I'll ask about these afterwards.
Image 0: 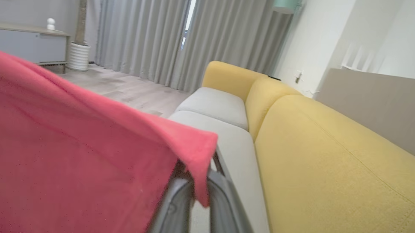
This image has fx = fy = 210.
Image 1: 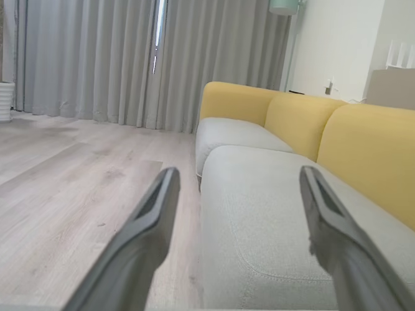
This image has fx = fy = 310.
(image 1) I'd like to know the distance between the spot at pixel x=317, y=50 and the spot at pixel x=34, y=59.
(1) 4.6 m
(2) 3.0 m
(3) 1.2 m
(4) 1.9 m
2

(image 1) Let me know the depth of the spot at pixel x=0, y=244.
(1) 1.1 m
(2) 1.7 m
1

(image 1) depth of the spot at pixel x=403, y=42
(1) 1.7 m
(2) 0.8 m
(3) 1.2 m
1

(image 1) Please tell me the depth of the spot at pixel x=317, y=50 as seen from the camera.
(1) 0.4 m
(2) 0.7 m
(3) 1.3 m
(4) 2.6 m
4

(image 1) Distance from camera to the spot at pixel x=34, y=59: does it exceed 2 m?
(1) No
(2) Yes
2

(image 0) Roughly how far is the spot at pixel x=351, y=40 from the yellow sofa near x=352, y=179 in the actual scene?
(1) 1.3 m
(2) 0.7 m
1

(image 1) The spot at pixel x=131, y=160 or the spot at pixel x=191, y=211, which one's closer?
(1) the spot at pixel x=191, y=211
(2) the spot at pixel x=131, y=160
1

